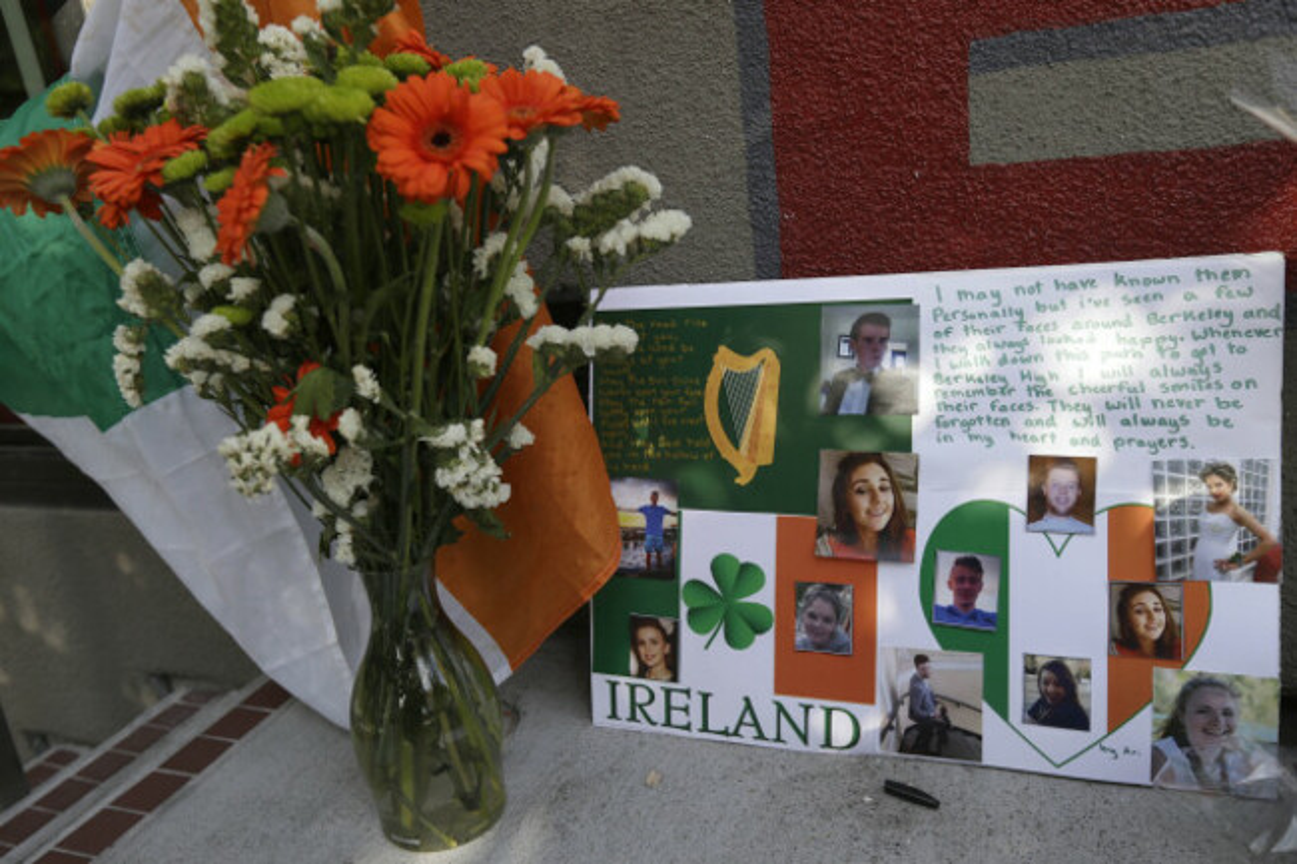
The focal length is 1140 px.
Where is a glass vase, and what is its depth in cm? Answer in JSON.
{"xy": [426, 721], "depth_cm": 88.9}
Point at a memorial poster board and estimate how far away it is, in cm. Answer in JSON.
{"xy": [956, 517], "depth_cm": 95.7}
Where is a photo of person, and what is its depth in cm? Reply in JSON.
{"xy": [1216, 733], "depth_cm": 90.0}
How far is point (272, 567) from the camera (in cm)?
109.1
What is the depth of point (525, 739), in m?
1.056
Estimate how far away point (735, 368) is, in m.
1.020
